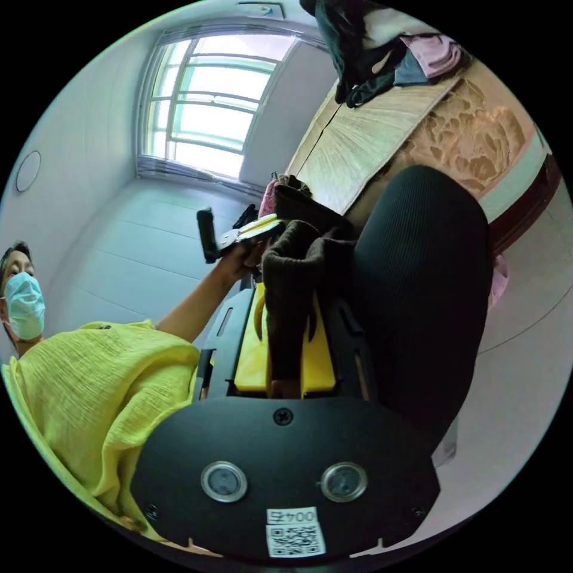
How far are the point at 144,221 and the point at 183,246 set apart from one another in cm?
108.7

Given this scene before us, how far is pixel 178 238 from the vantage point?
2363mm

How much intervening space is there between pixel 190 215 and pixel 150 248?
0.969 metres

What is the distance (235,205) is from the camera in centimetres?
306.4

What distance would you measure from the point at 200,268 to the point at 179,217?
122.8cm

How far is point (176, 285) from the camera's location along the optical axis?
2077 mm

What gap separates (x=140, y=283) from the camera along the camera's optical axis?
186.3cm

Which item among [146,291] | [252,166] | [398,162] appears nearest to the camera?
[398,162]

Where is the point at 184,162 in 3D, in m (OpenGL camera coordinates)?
(-2.200, 2.804, -2.536)

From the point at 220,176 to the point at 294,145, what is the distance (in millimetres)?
1612

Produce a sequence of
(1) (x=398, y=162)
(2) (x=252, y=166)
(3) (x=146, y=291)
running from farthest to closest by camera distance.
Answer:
1. (2) (x=252, y=166)
2. (3) (x=146, y=291)
3. (1) (x=398, y=162)

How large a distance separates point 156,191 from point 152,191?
0.121 m

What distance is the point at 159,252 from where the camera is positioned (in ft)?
7.030

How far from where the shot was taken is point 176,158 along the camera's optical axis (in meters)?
2.436

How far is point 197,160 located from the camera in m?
2.547

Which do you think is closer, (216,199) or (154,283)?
(154,283)

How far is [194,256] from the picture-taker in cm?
234.8

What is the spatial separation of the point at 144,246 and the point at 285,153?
110.84 inches

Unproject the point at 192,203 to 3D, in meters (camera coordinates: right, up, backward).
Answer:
(-1.874, 1.776, -2.733)

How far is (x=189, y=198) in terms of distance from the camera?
2754 millimetres

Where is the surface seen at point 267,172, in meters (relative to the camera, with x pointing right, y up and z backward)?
(-0.394, 2.287, -2.694)

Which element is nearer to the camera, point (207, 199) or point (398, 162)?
point (398, 162)
